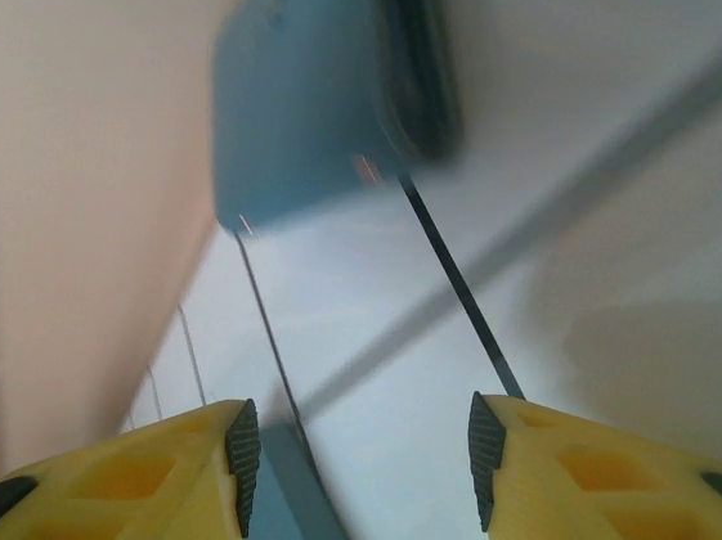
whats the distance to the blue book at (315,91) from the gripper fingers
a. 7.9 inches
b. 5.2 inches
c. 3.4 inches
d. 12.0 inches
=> c. 3.4 inches
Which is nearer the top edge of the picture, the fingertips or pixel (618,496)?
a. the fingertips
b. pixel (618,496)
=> a. the fingertips
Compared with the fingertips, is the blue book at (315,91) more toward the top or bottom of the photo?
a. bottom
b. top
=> b. top
